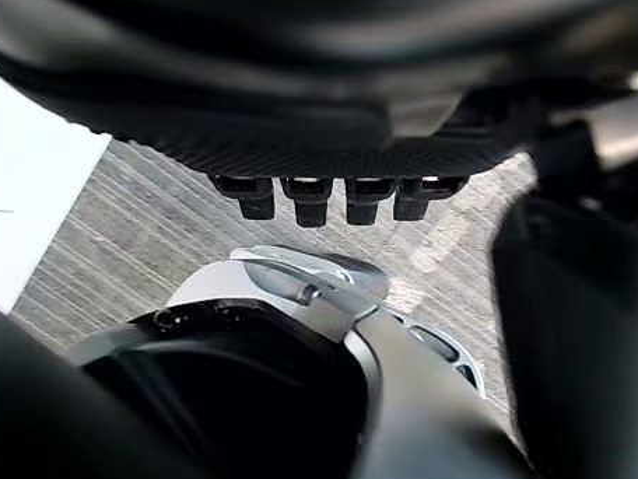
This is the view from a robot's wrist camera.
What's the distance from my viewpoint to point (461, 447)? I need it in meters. Approx. 0.057 m.
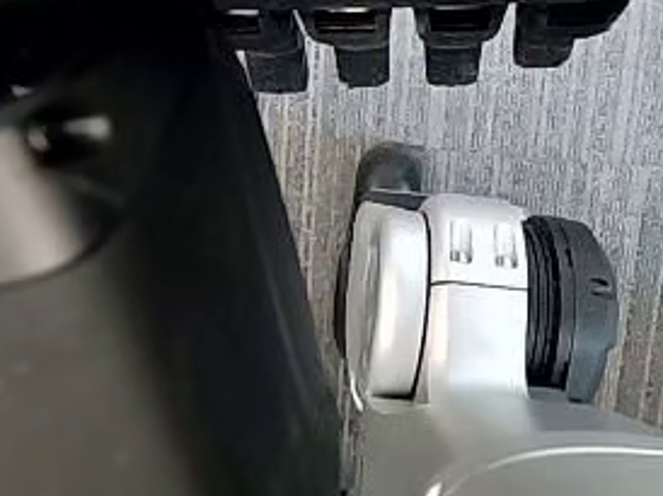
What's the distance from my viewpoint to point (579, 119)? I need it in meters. Approx. 0.593 m.
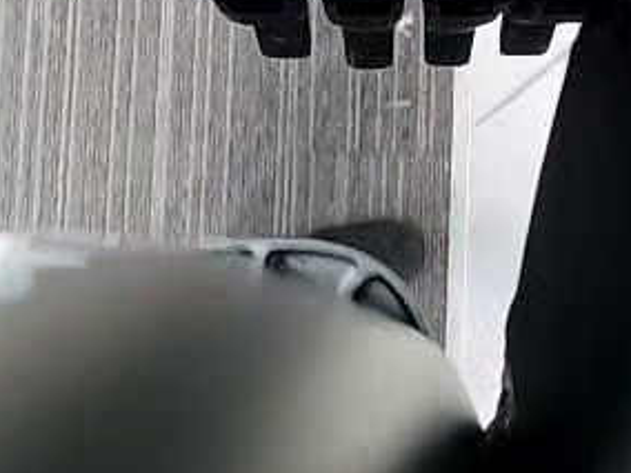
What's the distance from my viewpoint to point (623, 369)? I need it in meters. Approx. 0.053 m.
